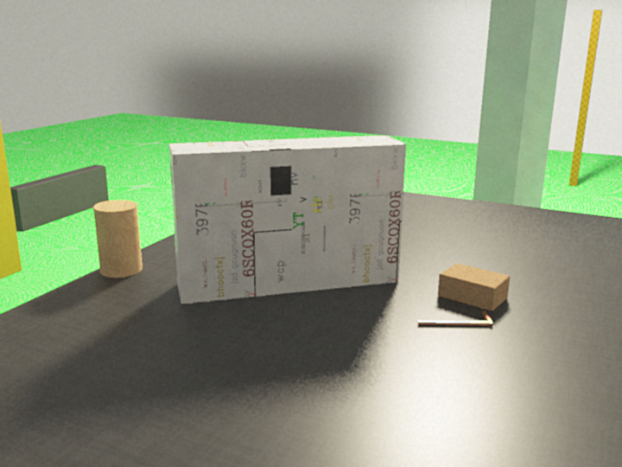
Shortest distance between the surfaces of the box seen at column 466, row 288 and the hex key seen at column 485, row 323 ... 1.1 centimetres
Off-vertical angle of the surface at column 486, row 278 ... 90°
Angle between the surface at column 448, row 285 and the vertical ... 0°
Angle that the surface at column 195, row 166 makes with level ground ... 90°
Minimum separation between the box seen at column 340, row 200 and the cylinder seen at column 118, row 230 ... 6.3 centimetres
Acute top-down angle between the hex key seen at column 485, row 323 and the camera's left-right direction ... 1°
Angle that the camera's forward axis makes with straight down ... 72°
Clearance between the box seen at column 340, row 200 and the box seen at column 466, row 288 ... 5.4 centimetres
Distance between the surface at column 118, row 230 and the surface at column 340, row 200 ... 26.1 centimetres
